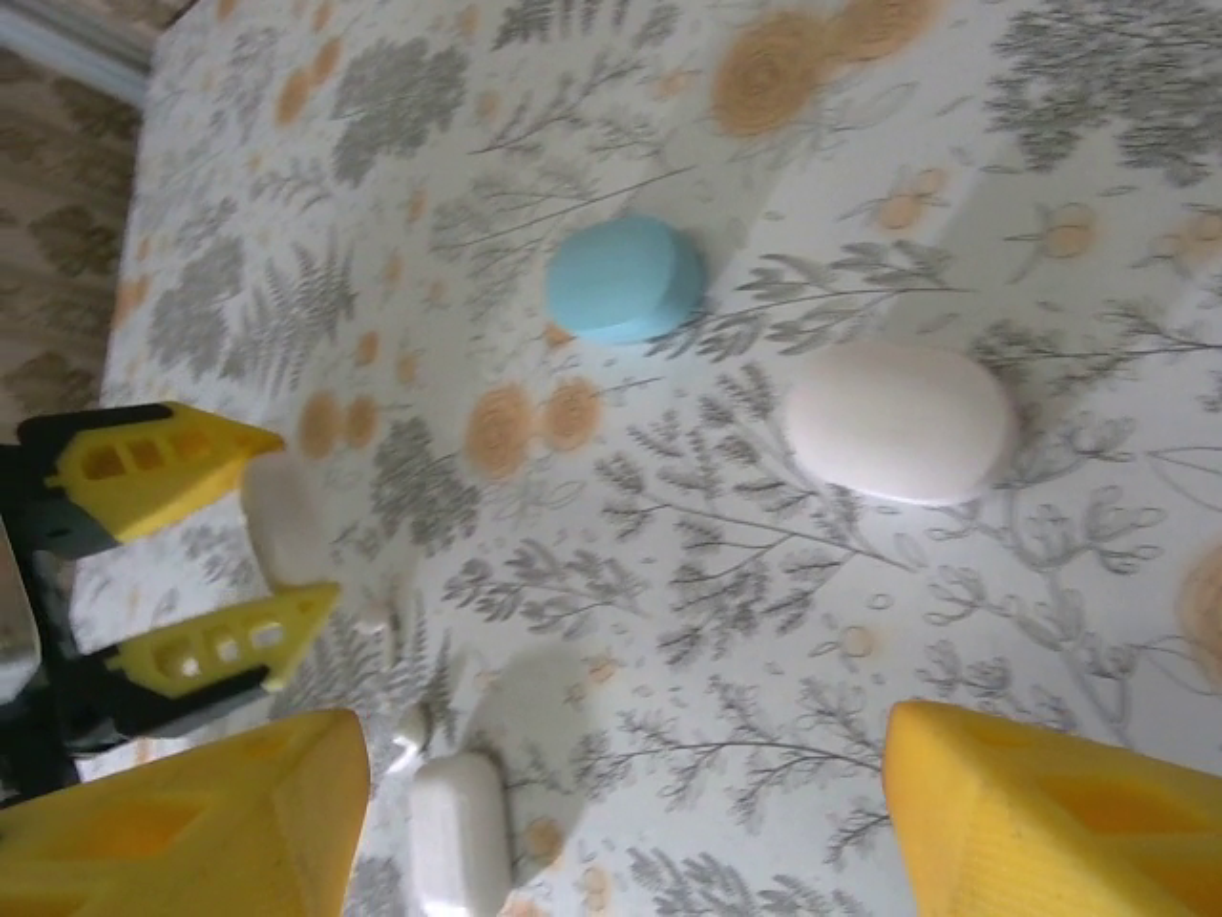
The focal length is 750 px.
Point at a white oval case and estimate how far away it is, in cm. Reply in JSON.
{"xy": [898, 421], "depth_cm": 19.2}
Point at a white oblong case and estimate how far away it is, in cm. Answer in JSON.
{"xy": [459, 831], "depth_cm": 27.6}
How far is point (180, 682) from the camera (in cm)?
19.8
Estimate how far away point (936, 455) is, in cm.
18.5
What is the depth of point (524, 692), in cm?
29.3
